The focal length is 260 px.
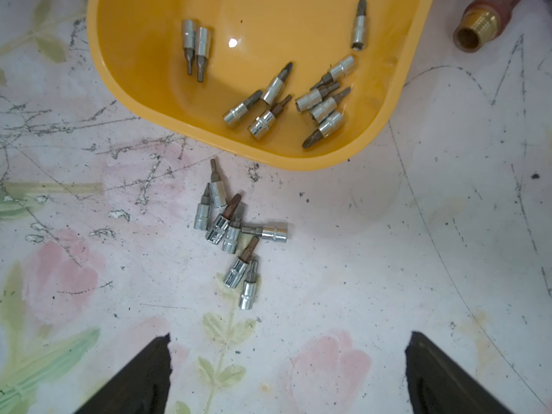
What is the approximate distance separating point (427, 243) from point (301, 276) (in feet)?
0.31

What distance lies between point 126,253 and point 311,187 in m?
0.15

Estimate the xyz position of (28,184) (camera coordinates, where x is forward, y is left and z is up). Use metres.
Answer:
(0.214, 0.197, 0.017)

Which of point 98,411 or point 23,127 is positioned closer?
point 98,411

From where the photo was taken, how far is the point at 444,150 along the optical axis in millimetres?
183

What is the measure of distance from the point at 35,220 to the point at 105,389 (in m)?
0.21

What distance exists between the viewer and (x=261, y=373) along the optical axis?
203mm

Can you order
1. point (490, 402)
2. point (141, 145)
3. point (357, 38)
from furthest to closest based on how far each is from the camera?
point (141, 145), point (357, 38), point (490, 402)

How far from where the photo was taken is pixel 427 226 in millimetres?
187

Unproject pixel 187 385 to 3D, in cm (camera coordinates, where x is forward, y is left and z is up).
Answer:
(20.9, 6.9, -13.0)

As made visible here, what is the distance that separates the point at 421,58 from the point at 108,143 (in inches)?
9.59

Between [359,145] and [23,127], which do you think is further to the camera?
[23,127]

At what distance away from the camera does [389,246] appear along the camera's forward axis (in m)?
0.19

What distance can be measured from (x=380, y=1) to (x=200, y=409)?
1.029 ft

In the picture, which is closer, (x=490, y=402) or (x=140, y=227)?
(x=490, y=402)

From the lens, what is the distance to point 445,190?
18.5 centimetres

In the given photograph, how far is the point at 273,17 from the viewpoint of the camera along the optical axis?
0.19 meters

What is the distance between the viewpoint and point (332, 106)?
0.18 meters

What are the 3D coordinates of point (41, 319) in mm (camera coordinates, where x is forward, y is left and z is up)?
(218, 188, -84)

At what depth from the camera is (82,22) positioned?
0.20 meters

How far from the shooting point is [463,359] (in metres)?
0.19

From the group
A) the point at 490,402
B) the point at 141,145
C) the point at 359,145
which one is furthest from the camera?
the point at 141,145

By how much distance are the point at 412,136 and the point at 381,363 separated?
0.16 m
